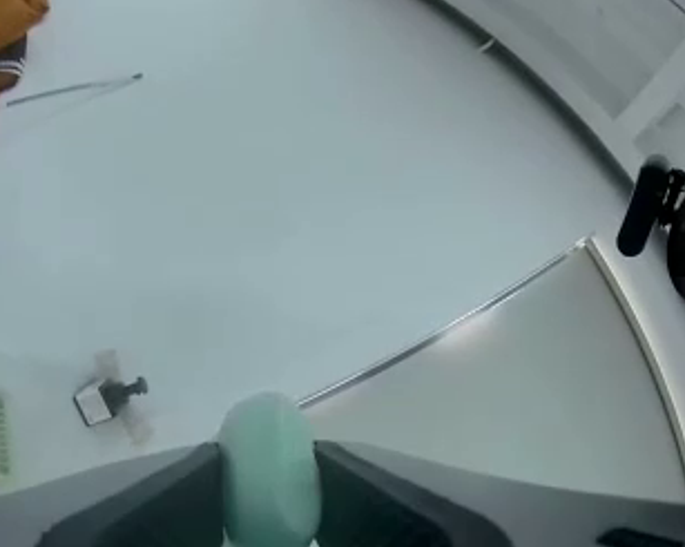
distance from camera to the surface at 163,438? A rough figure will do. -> It's roughly 584 millimetres from the lens.
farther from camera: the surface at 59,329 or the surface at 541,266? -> The surface at 541,266 is the farther one.
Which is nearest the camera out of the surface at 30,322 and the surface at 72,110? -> The surface at 30,322 is in front.
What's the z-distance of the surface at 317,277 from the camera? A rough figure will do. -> Approximately 810 millimetres.
